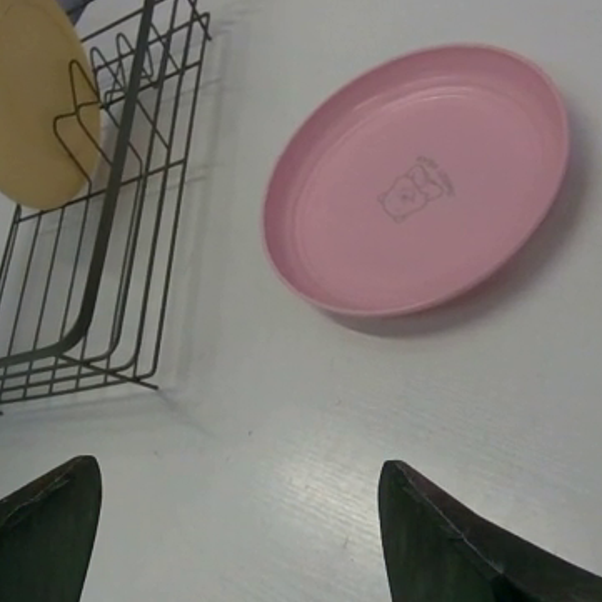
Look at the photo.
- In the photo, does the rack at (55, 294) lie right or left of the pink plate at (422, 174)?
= left
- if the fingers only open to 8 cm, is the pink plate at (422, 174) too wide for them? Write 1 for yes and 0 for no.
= 1
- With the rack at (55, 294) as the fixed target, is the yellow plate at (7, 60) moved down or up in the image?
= down
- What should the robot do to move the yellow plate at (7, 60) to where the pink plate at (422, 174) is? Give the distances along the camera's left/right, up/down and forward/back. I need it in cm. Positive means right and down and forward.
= (+29.3, +10.1, -5.0)
